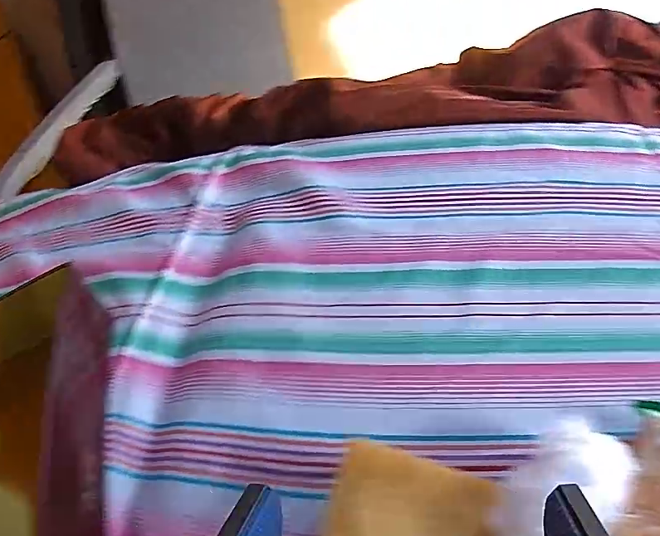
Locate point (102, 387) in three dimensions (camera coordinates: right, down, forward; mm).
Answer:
(-137, 65, 276)

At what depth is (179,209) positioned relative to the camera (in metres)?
0.397

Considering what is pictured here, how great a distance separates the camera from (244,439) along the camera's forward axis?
238mm

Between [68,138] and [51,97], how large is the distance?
1015 mm

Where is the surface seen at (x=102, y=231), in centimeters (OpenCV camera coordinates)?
(-20.0, -3.8, 41.8)

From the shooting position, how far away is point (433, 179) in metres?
0.345

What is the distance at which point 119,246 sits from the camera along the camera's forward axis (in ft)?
1.280

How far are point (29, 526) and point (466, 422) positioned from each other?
0.843 feet

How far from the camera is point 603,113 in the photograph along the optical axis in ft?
1.295

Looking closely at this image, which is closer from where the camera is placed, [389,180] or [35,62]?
[389,180]

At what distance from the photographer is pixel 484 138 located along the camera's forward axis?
0.369 metres

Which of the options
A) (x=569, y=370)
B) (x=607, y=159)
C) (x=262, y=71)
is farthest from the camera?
(x=262, y=71)

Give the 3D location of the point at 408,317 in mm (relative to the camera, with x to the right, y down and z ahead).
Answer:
(42, 26, 268)

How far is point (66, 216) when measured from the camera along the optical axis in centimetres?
46.3

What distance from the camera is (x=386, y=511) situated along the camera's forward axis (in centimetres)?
16.5

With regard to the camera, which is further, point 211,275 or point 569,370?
point 211,275

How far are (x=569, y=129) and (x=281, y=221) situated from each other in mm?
229

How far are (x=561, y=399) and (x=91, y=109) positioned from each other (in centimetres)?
100.5

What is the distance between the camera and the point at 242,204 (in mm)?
385

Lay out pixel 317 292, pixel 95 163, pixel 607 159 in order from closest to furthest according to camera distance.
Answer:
pixel 317 292
pixel 607 159
pixel 95 163

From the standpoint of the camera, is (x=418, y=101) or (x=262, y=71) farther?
(x=262, y=71)

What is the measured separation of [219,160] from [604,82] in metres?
0.378

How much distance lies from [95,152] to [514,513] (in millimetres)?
585
